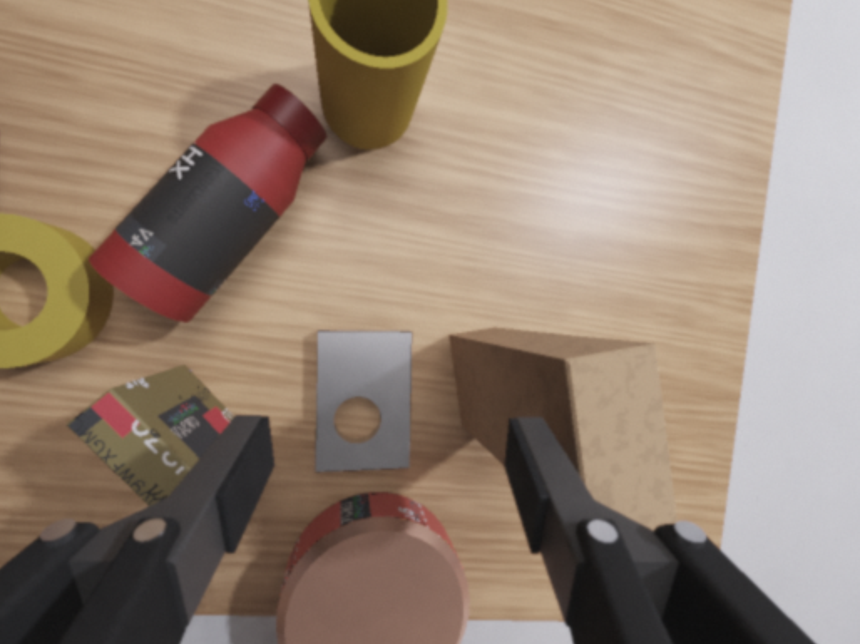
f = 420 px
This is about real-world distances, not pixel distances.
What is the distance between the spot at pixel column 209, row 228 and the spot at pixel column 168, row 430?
0.076 m
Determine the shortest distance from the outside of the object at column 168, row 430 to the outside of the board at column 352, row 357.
0.030 m
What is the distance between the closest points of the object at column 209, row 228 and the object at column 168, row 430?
0.022 m
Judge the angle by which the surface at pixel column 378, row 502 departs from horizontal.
90 degrees
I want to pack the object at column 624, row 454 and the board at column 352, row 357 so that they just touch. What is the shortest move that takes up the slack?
0.021 m
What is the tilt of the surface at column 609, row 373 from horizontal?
0 degrees
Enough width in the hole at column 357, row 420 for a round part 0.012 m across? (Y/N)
Y
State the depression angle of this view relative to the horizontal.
78 degrees
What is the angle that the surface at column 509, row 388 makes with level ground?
90 degrees
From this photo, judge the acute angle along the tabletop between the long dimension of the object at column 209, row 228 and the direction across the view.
51 degrees
